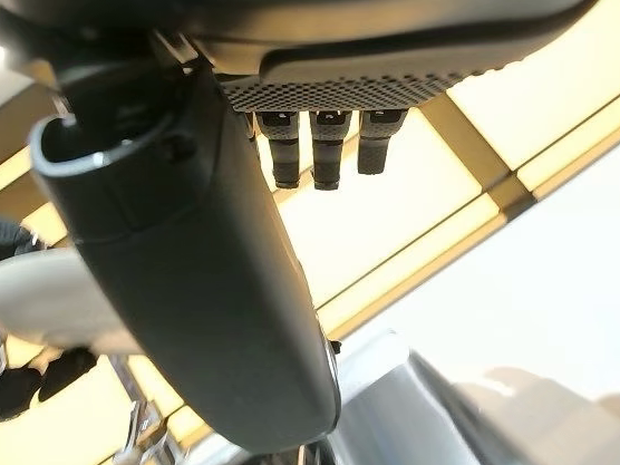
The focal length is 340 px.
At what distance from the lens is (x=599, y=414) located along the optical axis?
0.204 m

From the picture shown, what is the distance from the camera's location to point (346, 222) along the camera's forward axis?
2.388 feet

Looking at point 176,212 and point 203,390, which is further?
point 203,390

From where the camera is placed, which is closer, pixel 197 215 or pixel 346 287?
pixel 197 215

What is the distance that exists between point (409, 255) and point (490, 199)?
0.668ft

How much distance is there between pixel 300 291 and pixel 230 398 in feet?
0.092

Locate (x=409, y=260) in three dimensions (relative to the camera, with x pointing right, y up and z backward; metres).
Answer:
(0.206, -0.058, -0.709)

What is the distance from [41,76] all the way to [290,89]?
1.60 inches

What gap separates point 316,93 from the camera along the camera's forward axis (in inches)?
2.84

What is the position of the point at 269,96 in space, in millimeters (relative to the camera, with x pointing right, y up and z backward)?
(-9, 29, -72)

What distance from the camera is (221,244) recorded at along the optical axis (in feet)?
0.175

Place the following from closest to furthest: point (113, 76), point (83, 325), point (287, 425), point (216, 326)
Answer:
point (113, 76) → point (216, 326) → point (287, 425) → point (83, 325)

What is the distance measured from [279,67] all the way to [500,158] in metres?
0.798

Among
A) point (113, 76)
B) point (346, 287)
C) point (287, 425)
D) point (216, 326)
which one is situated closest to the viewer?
point (113, 76)

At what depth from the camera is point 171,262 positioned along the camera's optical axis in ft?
0.171

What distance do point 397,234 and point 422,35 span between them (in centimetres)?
69.3

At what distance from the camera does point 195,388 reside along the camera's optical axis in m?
0.070

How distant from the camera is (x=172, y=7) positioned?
0.039 meters

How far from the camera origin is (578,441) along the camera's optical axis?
196 millimetres

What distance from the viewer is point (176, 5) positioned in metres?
0.039

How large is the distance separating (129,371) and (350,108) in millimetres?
656

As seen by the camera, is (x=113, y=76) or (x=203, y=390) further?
(x=203, y=390)

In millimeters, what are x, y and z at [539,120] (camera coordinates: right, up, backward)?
(481, 235, -731)
